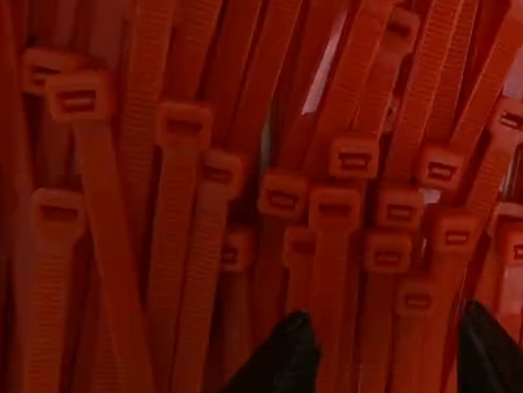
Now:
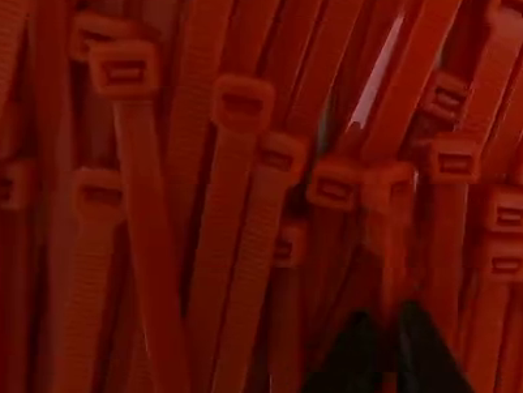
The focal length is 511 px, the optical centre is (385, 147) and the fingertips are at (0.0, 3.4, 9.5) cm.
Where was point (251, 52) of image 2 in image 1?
[191, 78]
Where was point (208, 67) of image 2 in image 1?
[151, 93]
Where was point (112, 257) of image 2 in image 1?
[73, 268]
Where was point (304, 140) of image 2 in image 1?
[243, 156]
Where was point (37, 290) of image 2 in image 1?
[3, 301]
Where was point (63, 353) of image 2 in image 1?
[31, 354]
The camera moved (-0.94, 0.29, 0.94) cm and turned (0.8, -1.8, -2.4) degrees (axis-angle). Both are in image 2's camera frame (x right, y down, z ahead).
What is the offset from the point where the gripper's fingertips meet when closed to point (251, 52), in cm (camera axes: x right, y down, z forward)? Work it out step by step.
Same point in image 1: (191, 78)
Lens distortion: small
Without the rotation = (191, 78) rotated by (-0.8, 1.8, 2.4) degrees = (212, 78)
Shift in x = 212 − 251 = -39 px
Pixels from centre = 212 − 385 = -173 px
Depth = (focal length × move right − pixels from centre × move ahead) ÷ shift = (511 × (-0.94) − (-173) × 0.94) ÷ (-39) = (-480.34 − (-162.62)) ÷ (-39) = -317.72 ÷ (-39) = 8.1 cm
Right of the camera = (x − centre x) × depth ÷ focal length = (251 − 385) × 8.1 ÷ 511 = -2.1 cm
Down from the camera = (y − centre y) × depth ÷ focal length = (52 − 147) × 8.1 ÷ 511 = -1.5 cm
Offset = (right, down, depth) − fingertips = (-2.1, -1.5, 8.1) − (0.0, 3.4, 9.5) = (-2.1, -4.9, -1.4) cm
Is that point where the fingertips would close? no
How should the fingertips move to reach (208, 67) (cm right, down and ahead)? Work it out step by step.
Same point in image 1: (151, 93)
Lens distortion: small
Without the rotation = (151, 93) rotated by (-0.8, 1.8, 2.4) degrees = (173, 92)
Shift in x = 173 − 208 = -35 px
Pixels from centre = 173 − 385 = -212 px
Depth = (focal length × move right − pixels from centre × move ahead) ÷ shift = (511 × (-0.94) − (-212) × 0.94) ÷ (-35) = (-480.34 − (-199.28)) ÷ (-35) = -281.06 ÷ (-35) = 8.0 cm
Right of the camera = (x − centre x) × depth ÷ focal length = (208 − 385) × 8.0 ÷ 511 = -2.8 cm
Down from the camera = (y − centre y) × depth ÷ focal length = (67 − 147) × 8.0 ÷ 511 = -1.3 cm
Offset = (right, down, depth) − fingertips = (-2.8, -1.3, 8.0) − (0.0, 3.4, 9.5) = (-2.8, -4.7, -1.5) cm
Is that point where the fingertips would close? no
